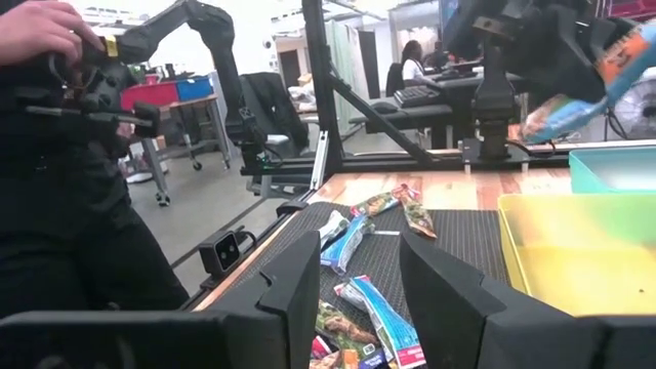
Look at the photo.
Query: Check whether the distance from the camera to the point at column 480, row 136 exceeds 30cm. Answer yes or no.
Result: yes
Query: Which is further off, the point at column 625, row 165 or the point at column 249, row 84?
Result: Comparing the point at column 625, row 165 with the point at column 249, row 84, the object at greater depth is the point at column 249, row 84.
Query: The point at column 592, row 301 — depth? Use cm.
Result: Measured from the camera, the point at column 592, row 301 is 31.8cm away.
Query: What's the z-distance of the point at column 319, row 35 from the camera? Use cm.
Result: Judging by eye, the point at column 319, row 35 is 71.6cm from the camera.
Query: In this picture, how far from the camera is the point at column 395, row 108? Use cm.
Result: Measured from the camera, the point at column 395, row 108 is 117.3cm away.
